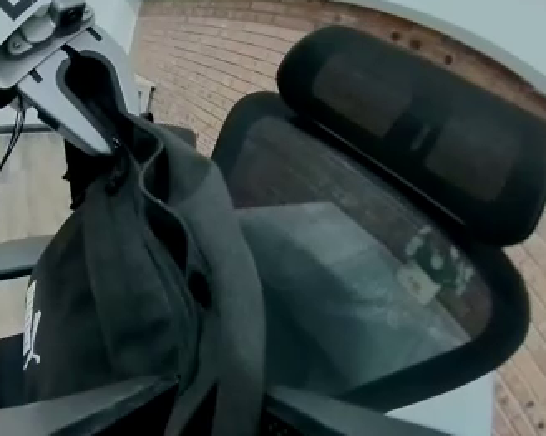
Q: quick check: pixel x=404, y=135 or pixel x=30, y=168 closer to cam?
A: Pixel x=404, y=135 is the nearer one.
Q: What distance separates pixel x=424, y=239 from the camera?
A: The depth is 29.0 cm.
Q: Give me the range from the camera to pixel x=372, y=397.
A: It's 28.8 cm away.
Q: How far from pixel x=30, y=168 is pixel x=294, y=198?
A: roughly 207.5 cm
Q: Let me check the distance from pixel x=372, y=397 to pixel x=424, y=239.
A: 20.9 cm
